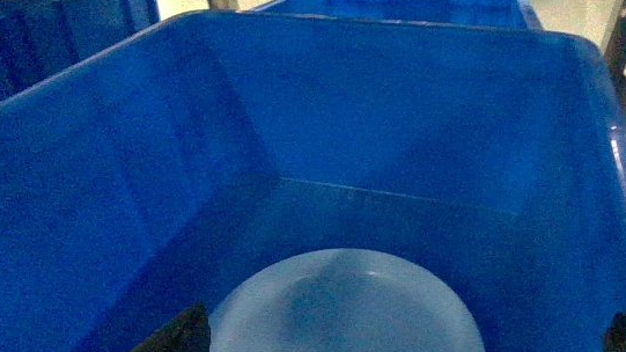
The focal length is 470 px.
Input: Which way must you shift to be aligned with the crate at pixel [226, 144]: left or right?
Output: Left
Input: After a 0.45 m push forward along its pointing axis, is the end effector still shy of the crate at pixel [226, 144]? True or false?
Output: False
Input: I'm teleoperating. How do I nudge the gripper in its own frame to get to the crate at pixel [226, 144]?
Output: Left by 0.147 m, down by 0.095 m and forward by 0.347 m
